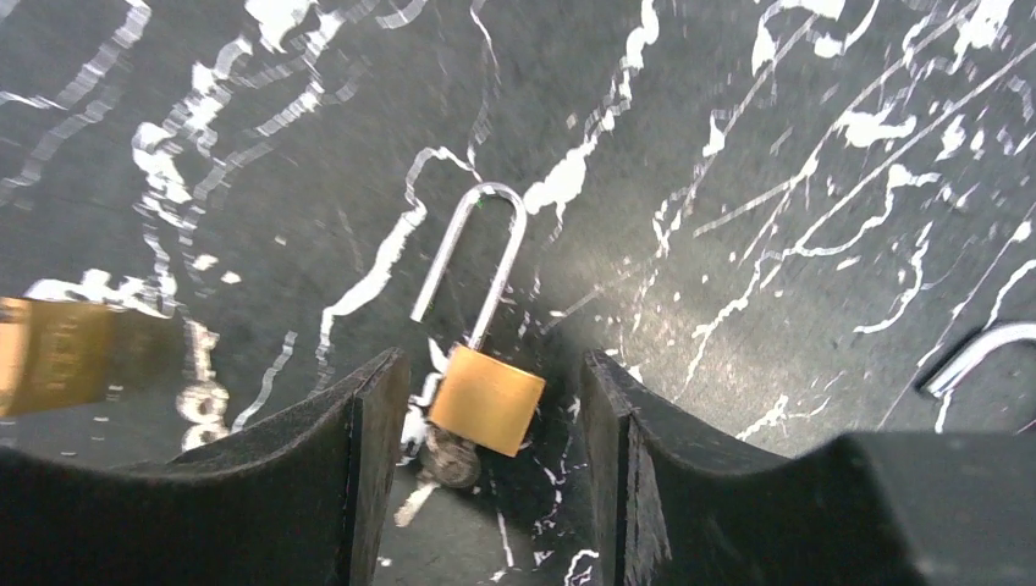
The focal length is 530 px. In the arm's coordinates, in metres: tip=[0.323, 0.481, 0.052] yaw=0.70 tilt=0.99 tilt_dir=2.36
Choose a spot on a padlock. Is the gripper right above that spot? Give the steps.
Padlock: pixel (484, 408)
Going straight down, the gripper lands at: (498, 360)
Offset right in the image ≈ -0.005 m
Offset up in the image ≈ -0.014 m
Image right, in the arm's axes = (cos(yaw), sin(yaw)) = (cos(0.70), sin(0.70)) = (0.765, 0.644)
Image up, in the arm's axes = (-sin(yaw), cos(yaw)) = (-0.644, 0.765)
Move = offset right × image right + offset up × image up = -0.005 × (0.765, 0.644) + (-0.014) × (-0.644, 0.765) = (0.005, -0.014) m
Goal = tip + move = (0.323, 0.481) + (0.005, -0.014) = (0.328, 0.467) m
Distance to move = √(0.005² + (-0.014)²) = 0.015 m
Lined up (within 0.02 m)? 0.015 < 0.02, so yes
